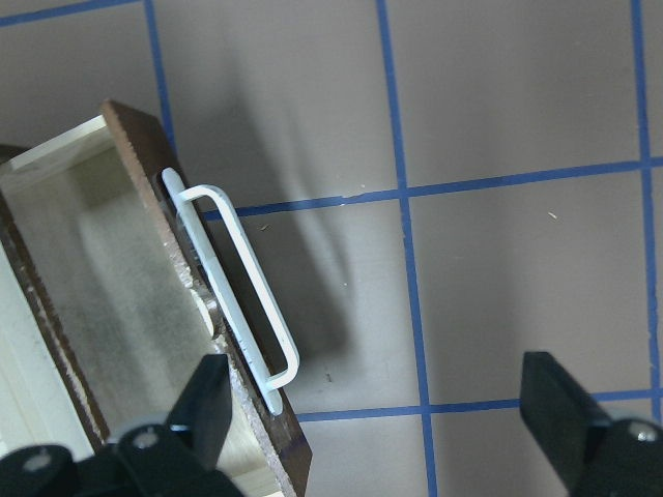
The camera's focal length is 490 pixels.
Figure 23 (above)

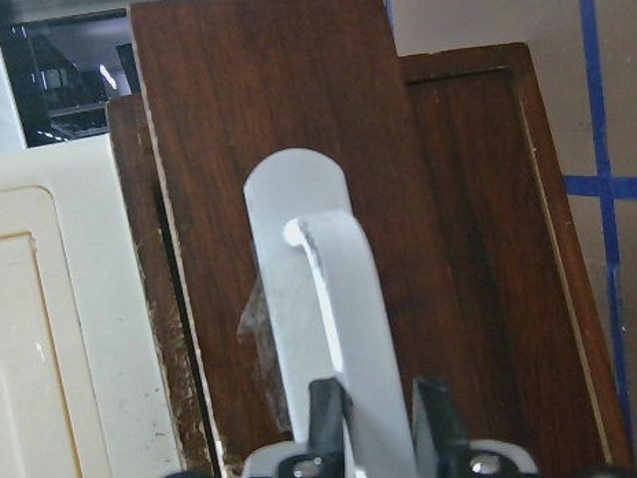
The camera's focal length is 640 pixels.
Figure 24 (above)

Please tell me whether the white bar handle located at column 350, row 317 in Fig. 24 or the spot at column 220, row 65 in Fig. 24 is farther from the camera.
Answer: the spot at column 220, row 65 in Fig. 24
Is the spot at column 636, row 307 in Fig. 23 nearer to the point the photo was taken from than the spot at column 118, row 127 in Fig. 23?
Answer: no
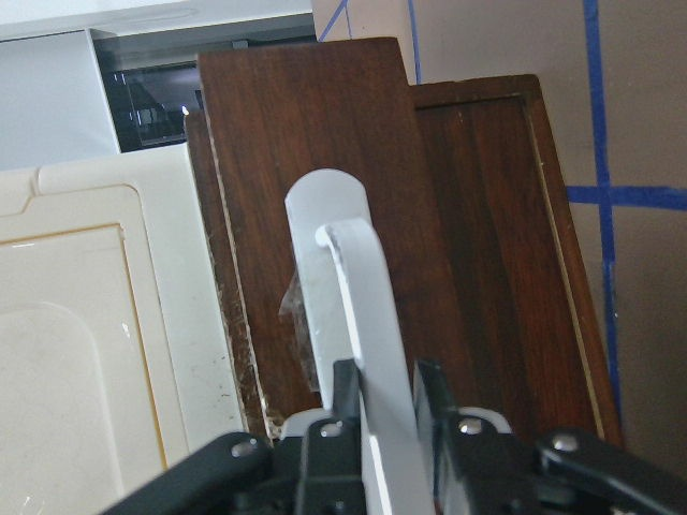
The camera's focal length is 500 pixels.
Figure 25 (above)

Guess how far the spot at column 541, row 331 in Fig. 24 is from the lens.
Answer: 29.8 cm
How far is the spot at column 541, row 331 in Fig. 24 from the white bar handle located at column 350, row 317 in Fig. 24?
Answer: 18.0 cm
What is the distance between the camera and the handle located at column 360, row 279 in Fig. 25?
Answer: 14.9 cm
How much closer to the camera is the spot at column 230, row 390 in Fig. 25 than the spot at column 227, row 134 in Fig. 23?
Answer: 24.4 cm
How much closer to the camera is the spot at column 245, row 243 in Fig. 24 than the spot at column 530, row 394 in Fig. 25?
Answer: 7.1 cm
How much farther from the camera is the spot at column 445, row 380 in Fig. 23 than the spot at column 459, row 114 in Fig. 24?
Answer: 21.5 cm
